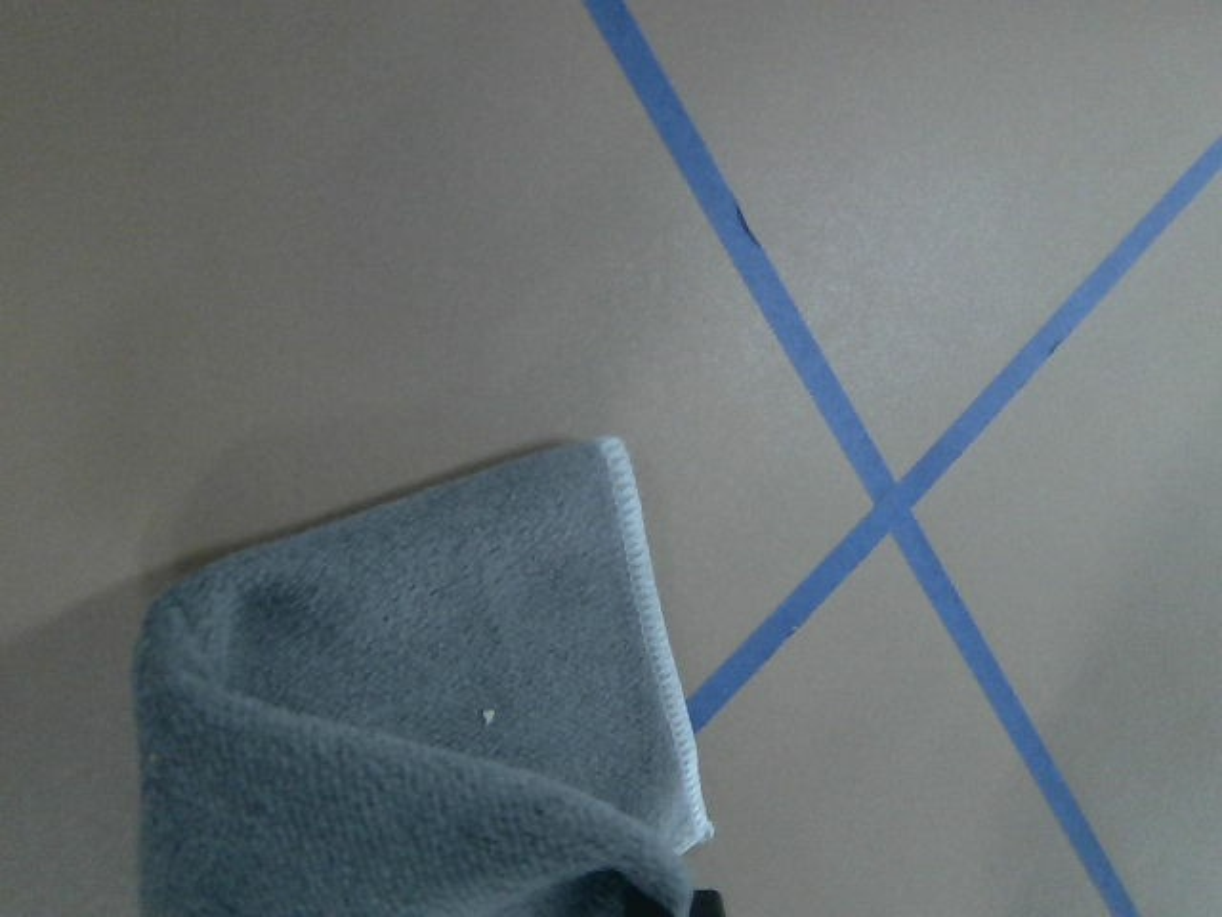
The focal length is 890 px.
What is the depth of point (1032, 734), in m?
0.306
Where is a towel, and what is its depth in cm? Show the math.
Pixel: (409, 707)
Endpoints: (136, 694), (676, 676)
Size in the image = sqrt((676 - 136)^2 + (694 - 676)^2) = 540 px
True size: about 12.8 cm
Depth = focal length * true size / size in the image = 890 * 12.8 / 540 = 21.1 cm
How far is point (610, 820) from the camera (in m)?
0.178
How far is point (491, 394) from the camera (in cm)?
21.2
